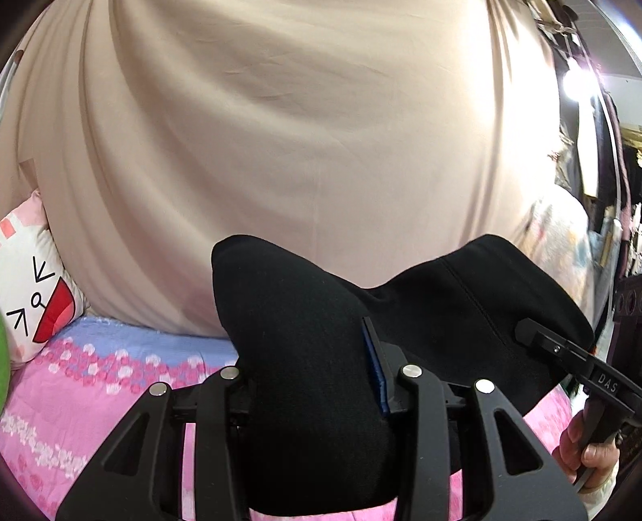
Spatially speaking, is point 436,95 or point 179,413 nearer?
point 179,413

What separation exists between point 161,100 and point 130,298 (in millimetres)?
413

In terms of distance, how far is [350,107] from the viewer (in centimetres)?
33.2

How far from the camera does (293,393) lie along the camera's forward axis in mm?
80

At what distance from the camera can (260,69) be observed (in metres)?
0.277

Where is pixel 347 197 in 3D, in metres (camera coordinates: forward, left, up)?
(0.405, -0.045, 0.105)

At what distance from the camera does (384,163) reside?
1.284 ft

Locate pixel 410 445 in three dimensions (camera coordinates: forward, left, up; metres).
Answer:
(0.053, -0.026, -0.053)

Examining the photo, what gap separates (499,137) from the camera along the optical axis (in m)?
0.416

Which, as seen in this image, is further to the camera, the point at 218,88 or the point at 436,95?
the point at 436,95

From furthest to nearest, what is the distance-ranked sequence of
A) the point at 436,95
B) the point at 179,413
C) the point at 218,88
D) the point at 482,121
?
the point at 482,121 → the point at 436,95 → the point at 218,88 → the point at 179,413

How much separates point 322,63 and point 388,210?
0.930 ft

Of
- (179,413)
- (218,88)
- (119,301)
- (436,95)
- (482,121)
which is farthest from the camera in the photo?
(119,301)

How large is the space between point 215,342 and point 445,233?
0.596 metres

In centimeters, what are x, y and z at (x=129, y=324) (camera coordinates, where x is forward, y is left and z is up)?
(48.5, 49.4, -16.5)

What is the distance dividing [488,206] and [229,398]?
0.648 m

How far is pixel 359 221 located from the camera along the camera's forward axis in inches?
17.08

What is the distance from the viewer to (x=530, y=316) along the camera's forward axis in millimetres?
146

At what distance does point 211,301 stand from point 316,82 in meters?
0.429

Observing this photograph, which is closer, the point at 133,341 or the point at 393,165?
the point at 393,165

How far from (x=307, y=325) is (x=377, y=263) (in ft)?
1.314

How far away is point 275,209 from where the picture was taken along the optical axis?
0.385 metres

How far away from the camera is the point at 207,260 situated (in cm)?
38.8
